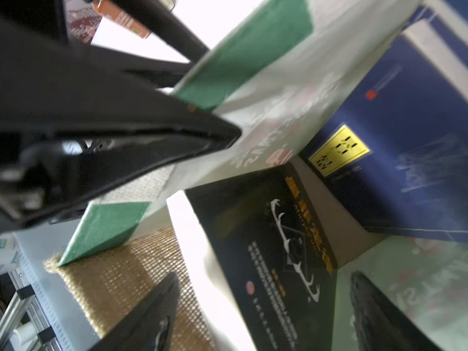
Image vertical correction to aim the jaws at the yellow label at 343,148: Up.
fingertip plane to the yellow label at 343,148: 5 inches.
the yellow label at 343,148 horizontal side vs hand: Right.
